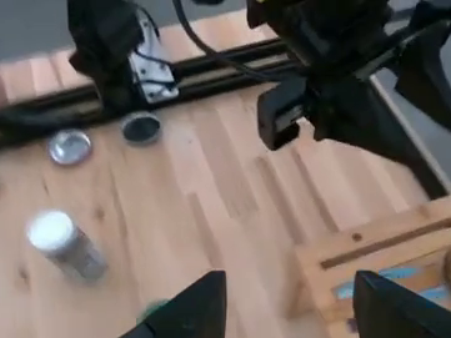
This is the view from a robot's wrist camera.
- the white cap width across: 44 millimeters
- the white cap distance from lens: 417 millimeters
